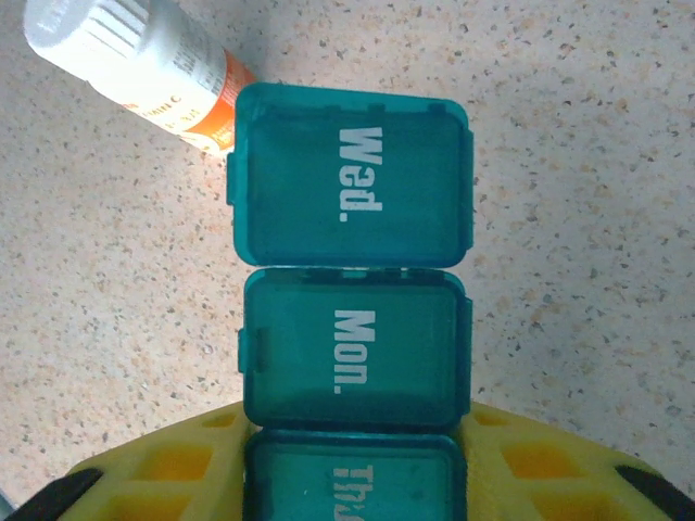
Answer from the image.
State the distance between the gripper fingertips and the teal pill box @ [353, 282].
0.038 metres
